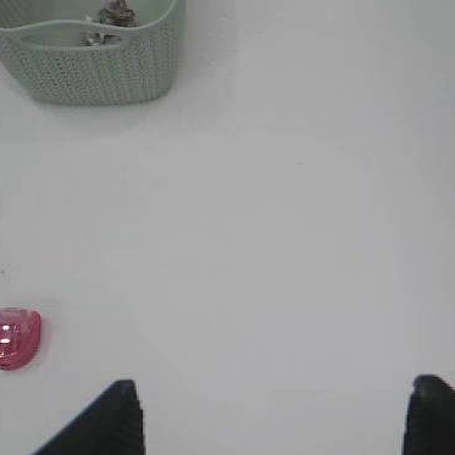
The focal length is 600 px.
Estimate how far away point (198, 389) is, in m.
0.41
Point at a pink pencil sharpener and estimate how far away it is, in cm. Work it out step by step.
Location: (9, 338)
Opposite edges: (9, 308), (9, 370)
Span in pixels = 370 − 308 = 62 px
Actual span ≈ 4.2 cm
Distance from the camera = focal length × actual span / span in pixels = 600 × 4.2 / 62 = 40.6 cm
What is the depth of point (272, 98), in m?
0.52
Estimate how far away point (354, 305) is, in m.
0.44
